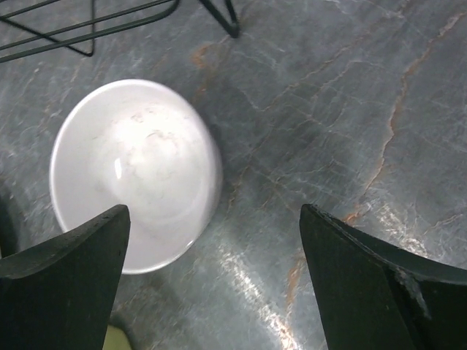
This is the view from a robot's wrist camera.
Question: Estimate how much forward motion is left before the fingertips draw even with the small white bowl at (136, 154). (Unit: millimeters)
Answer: 75 millimeters

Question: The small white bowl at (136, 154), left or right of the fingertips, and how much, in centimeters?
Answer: Left: 5.7 centimeters

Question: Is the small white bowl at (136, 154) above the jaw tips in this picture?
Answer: Yes

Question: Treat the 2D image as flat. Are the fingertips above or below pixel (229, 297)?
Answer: Above

